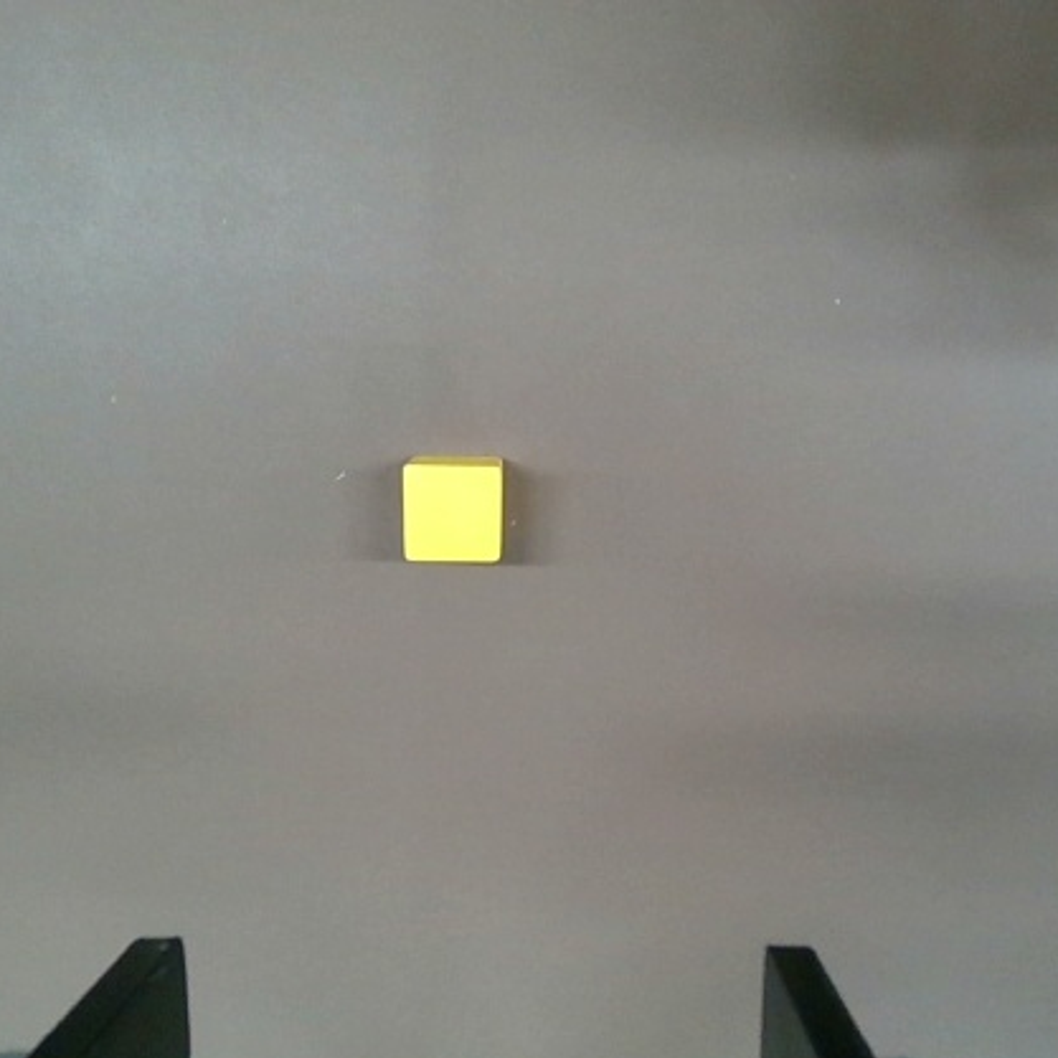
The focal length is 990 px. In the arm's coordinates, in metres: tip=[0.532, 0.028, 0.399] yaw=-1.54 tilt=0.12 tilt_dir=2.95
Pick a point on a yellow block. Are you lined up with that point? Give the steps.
Yellow block: pixel (450, 493)
Where the gripper would land: (540, 556)
Gap right in the image ≈ -0.044 m
Gap up in the image ≈ 0.041 m
Image right, in the arm's axes = (cos(yaw), sin(yaw)) = (cos(-1.54), sin(-1.54)) = (0.031, -1.000)
Image up, in the arm's axes = (-sin(yaw), cos(yaw)) = (1.000, 0.031)
Move = gap right · image right + gap up · image up = -0.044 · (0.031, -1.000) + 0.041 · (1.000, 0.031) = (0.040, 0.045) m
Target = tip + move = (0.532, 0.028) + (0.040, 0.045) = (0.572, 0.073) m
Length of the move = √(0.040² + 0.045²) = 0.060 m
Lined up (within 0.02 m)? 0.060 ≥ 0.02, so no
